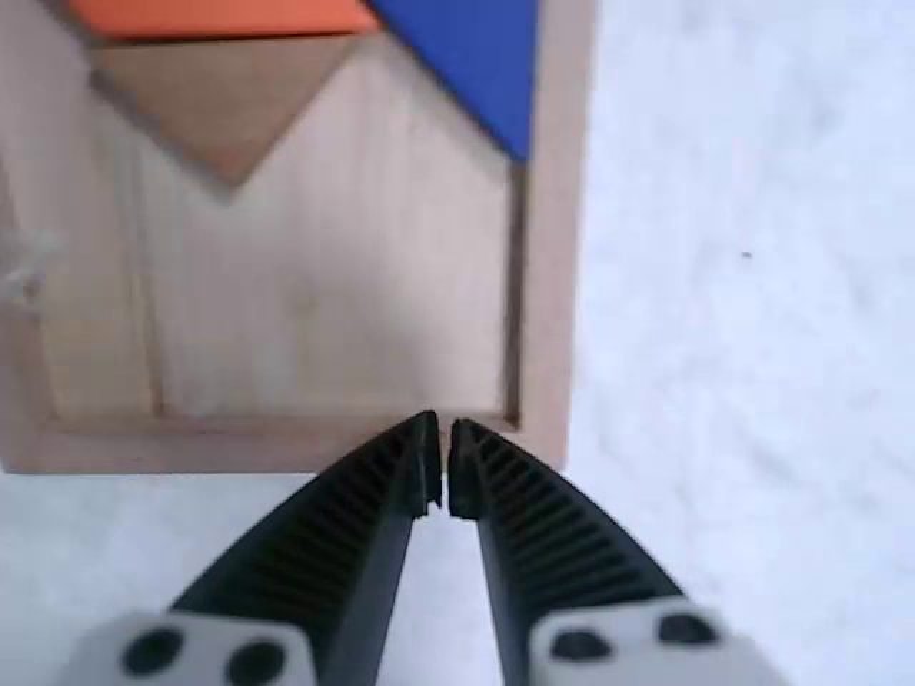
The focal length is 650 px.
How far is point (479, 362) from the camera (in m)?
0.142
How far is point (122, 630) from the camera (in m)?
0.074
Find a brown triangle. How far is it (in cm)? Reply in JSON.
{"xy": [220, 99], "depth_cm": 12.4}
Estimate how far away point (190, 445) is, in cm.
14.6
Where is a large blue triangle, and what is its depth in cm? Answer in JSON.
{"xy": [478, 43], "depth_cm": 11.6}
